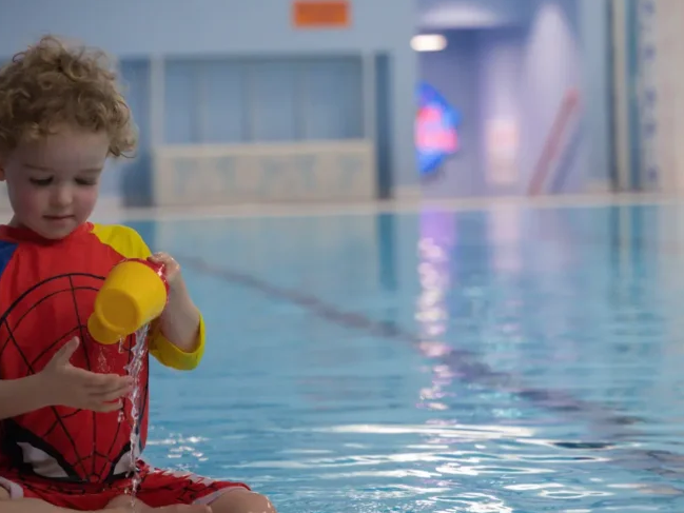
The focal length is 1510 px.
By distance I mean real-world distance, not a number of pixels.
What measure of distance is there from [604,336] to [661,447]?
6.47 ft

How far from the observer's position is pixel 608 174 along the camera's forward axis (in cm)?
1903

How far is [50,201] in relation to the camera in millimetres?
2126

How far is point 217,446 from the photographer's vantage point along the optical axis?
3108mm

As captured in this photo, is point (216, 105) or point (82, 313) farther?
point (216, 105)

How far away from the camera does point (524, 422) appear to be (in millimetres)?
3253

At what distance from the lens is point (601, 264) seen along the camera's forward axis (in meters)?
8.00

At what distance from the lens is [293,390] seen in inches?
153

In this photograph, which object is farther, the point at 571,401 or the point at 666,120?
the point at 666,120

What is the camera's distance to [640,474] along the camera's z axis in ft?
8.63

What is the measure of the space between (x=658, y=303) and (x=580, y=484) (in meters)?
3.37

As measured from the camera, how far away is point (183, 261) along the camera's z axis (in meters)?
9.06

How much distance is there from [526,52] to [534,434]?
19.4 metres

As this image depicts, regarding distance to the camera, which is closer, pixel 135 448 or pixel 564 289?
pixel 135 448

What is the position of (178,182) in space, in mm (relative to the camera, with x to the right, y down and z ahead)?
(-1994, -901, 18550)

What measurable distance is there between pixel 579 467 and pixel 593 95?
651 inches

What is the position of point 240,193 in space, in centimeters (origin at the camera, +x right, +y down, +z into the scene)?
(-125, -78, 1873)

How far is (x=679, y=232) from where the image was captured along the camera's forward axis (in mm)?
10472

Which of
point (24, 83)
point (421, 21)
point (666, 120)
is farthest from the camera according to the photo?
point (421, 21)

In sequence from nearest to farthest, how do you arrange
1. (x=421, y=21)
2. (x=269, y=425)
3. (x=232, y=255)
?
1. (x=269, y=425)
2. (x=232, y=255)
3. (x=421, y=21)

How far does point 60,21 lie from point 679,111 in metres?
7.49

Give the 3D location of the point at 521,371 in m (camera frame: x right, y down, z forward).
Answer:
(0.48, 0.31, 4.09)

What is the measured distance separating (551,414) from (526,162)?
18845 millimetres
